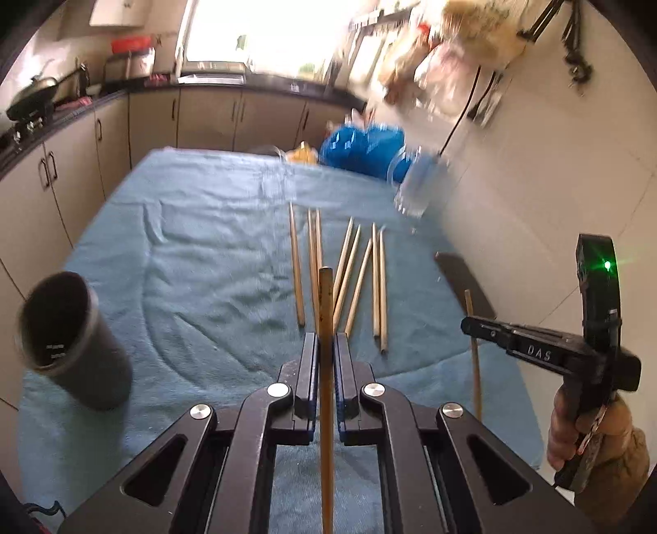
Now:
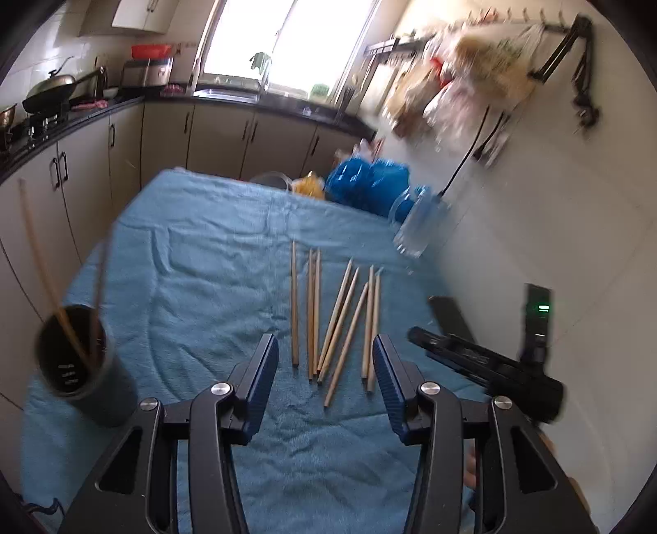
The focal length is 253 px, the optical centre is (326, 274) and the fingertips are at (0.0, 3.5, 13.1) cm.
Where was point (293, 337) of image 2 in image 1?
[296, 296]
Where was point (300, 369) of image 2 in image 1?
[307, 330]
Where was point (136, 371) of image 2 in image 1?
[130, 346]
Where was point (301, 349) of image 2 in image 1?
[306, 309]
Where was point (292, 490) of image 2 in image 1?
[307, 466]
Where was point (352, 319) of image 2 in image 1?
[359, 276]
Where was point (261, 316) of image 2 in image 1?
[262, 277]
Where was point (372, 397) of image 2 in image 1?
[387, 357]
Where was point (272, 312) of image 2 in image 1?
[273, 273]
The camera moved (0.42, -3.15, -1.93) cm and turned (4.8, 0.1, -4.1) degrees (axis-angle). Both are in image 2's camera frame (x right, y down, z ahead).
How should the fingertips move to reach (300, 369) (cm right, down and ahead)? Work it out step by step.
In image 1: (307, 330)
Lens distortion: too large to triangulate
Depth by eye ≈ 28.7 cm
Right of the camera ≈ -3.1 cm
Down from the camera ≈ 11.3 cm
Offset = (right, down, depth) - fingertips = (-3.1, 11.3, 28.7) - (0.0, 3.5, 13.1) = (-3.1, 7.8, 15.6) cm
If I closed now, would that point be between the fingertips? no
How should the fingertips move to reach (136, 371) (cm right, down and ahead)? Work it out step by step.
In image 1: (130, 346)
Lens distortion: too large to triangulate
Depth by eye ≈ 19.9 cm
Right of the camera ≈ -20.4 cm
Down from the camera ≈ 10.4 cm
Offset = (right, down, depth) - fingertips = (-20.4, 10.4, 19.9) - (0.0, 3.5, 13.1) = (-20.4, 6.9, 6.8) cm
If I closed now, would that point be between the fingertips? no
